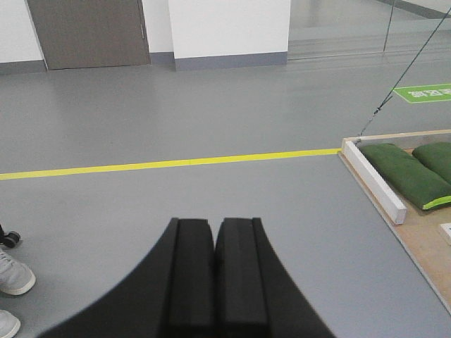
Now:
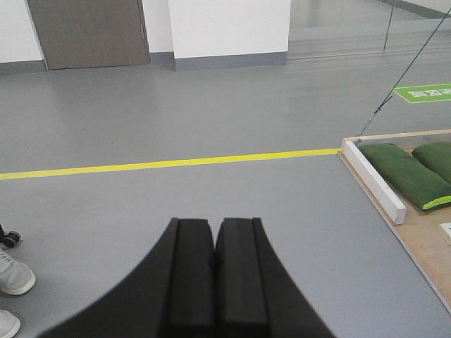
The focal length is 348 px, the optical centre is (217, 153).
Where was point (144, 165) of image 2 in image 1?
[144, 165]
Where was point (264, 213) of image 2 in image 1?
[264, 212]
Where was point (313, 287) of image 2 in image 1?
[314, 287]
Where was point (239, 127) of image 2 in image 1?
[240, 127]
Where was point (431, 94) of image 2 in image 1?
[431, 94]
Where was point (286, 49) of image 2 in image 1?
[286, 49]
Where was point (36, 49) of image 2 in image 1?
[36, 49]
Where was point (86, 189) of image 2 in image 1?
[86, 189]
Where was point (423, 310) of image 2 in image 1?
[423, 310]
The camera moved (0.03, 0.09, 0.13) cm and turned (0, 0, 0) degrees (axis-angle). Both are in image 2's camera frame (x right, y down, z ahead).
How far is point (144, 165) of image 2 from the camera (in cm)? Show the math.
In image 1: (144, 165)
Lens distortion: small
With the camera's turn undone = (144, 165) rotated by (0, 0, 0) degrees = (144, 165)
Parallax in x = 144 - 144 = 0 px, too small to triangulate
Estimated depth ≈ 176.9 cm
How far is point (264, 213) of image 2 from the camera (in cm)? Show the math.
In image 1: (264, 212)
Lens distortion: small
With the camera's turn undone = (264, 212) rotated by (0, 0, 0) degrees = (264, 212)
Parallax in y = 212 - 213 = -1 px, too small to triangulate
Estimated depth ≈ 142.1 cm
